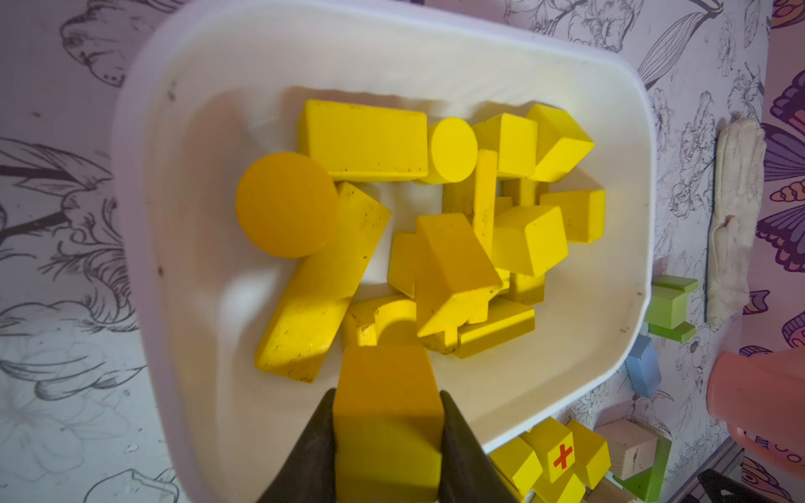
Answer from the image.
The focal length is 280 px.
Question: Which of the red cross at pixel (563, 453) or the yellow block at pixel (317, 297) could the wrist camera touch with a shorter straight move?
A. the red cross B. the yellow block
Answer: B

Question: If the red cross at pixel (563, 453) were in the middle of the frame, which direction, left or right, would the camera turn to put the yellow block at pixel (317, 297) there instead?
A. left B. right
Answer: A

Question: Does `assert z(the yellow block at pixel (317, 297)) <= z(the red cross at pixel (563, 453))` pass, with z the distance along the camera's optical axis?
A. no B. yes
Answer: B

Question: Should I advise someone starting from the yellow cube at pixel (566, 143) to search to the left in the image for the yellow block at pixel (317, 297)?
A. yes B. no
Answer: A

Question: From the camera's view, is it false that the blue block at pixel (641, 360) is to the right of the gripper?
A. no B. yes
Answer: A

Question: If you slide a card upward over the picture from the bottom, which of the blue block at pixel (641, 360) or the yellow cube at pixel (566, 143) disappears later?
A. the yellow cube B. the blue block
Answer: A

